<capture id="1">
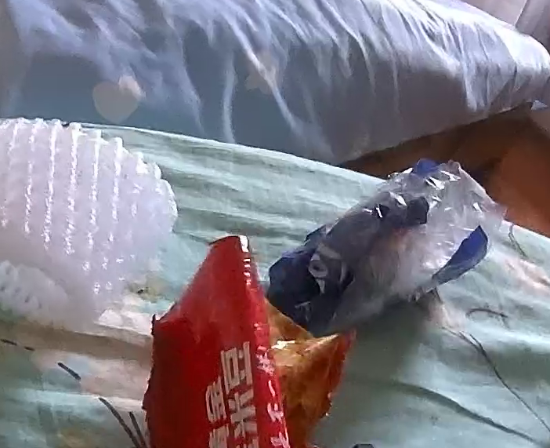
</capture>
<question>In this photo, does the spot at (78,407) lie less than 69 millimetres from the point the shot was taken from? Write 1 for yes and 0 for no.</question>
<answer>0</answer>
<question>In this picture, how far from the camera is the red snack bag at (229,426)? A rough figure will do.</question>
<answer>82 millimetres.</answer>
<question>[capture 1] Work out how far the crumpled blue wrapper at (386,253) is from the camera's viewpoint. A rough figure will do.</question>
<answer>169 millimetres.</answer>
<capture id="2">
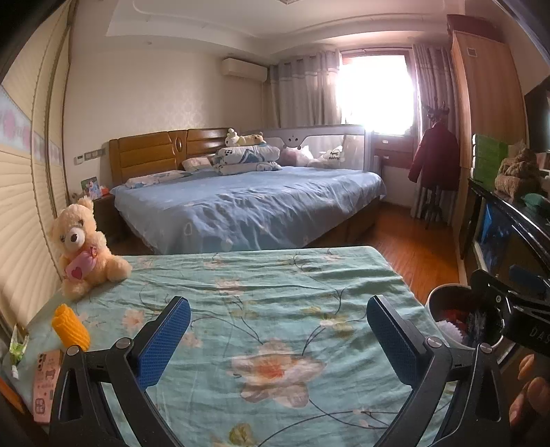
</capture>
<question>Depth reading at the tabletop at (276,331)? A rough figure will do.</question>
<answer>277 millimetres.</answer>
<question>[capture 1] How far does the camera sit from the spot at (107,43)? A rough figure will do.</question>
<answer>314 millimetres.</answer>
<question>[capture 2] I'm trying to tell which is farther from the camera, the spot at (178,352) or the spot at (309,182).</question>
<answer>The spot at (309,182).</answer>
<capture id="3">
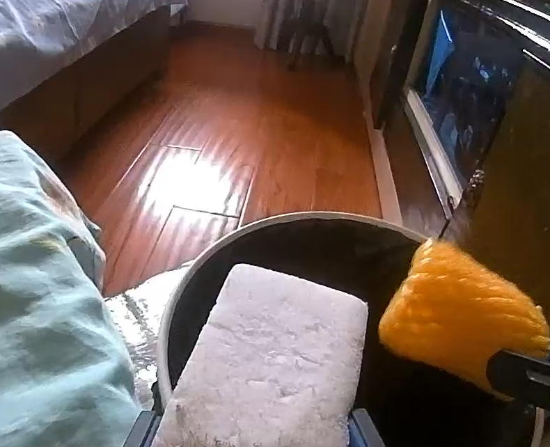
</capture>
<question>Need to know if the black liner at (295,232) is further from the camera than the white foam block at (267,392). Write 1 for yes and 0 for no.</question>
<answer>1</answer>
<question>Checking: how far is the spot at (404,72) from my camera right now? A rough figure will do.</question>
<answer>1111 millimetres.</answer>
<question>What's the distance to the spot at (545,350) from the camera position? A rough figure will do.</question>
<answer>168 millimetres.</answer>
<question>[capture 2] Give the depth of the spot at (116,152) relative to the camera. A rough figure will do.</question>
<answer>1724 millimetres.</answer>
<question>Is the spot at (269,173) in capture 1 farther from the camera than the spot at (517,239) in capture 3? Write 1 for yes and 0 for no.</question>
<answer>0</answer>
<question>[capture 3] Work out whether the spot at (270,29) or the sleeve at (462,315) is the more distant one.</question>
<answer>The spot at (270,29).</answer>
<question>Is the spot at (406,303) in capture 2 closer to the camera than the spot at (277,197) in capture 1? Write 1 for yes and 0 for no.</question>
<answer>0</answer>
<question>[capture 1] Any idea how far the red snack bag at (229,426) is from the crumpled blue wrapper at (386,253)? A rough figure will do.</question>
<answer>102 millimetres.</answer>
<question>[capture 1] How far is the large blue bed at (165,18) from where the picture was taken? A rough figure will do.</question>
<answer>352 millimetres.</answer>
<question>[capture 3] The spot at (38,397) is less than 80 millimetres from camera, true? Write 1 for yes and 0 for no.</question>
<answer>0</answer>
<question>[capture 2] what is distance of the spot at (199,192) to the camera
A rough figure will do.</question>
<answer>966 millimetres.</answer>
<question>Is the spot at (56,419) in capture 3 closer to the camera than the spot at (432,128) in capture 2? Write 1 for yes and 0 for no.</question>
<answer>1</answer>
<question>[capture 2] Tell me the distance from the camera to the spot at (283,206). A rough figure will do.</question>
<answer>794 millimetres.</answer>
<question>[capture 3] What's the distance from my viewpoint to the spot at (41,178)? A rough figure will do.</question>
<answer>227 millimetres.</answer>
